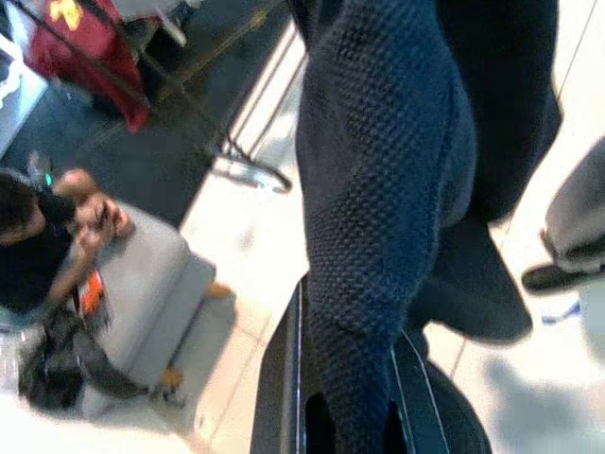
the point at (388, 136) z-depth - 6.2 cm
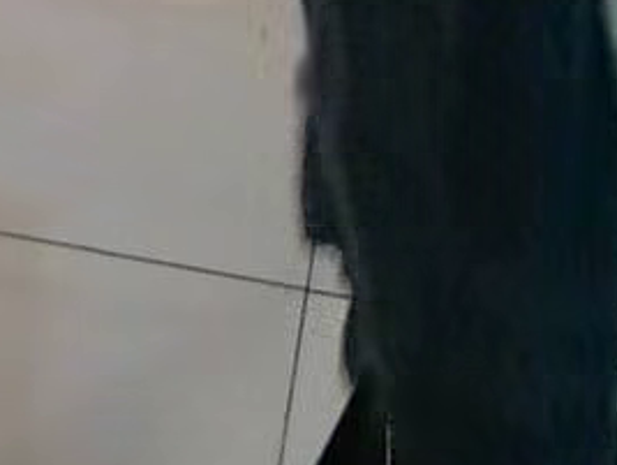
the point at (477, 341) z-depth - 6.6 cm
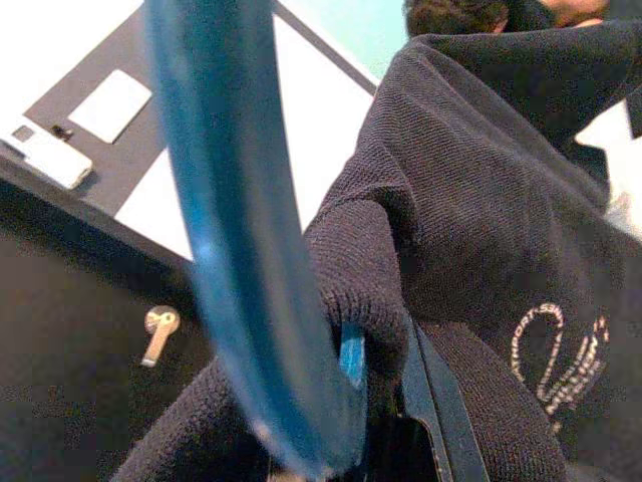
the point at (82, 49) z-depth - 79.6 cm
